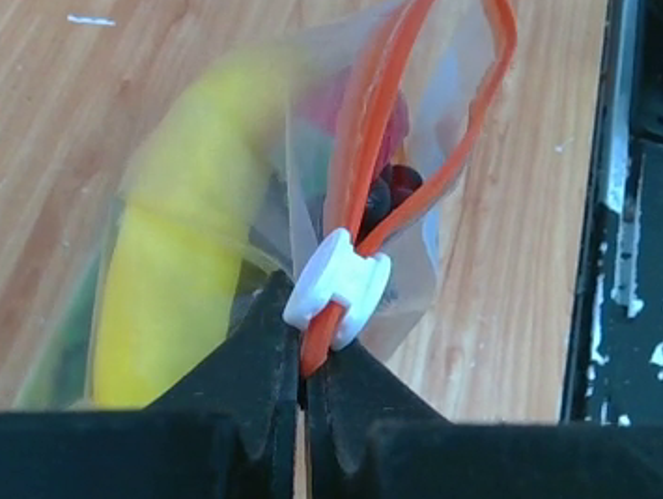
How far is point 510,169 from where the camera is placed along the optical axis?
1.343 feet

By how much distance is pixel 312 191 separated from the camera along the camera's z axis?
12.4 centimetres

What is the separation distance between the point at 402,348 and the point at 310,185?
24.7cm

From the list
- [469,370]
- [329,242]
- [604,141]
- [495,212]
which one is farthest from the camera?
[604,141]

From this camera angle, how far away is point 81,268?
34.9 cm

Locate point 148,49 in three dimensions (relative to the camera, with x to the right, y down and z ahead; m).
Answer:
(-0.102, -0.111, 0.396)

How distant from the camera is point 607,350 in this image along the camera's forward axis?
382mm

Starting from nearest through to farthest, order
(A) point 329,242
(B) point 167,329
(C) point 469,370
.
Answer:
1. (A) point 329,242
2. (B) point 167,329
3. (C) point 469,370

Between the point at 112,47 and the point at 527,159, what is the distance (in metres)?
0.240

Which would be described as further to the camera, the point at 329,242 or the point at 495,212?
the point at 495,212

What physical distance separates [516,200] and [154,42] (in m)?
0.219

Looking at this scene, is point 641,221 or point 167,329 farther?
point 641,221

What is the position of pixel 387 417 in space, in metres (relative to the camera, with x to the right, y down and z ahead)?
(0.006, 0.018, 0.081)

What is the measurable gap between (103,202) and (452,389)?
0.195m

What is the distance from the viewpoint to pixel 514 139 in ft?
1.366

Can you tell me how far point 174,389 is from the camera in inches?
3.40

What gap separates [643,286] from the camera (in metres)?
0.398

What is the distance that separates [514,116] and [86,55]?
0.801ft

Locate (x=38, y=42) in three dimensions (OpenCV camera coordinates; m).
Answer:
(-0.161, -0.113, 0.386)

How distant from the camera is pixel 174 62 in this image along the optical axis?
1.299 ft

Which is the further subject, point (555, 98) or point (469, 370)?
point (555, 98)

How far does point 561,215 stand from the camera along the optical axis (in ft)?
1.327

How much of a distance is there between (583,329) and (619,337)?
1.9cm
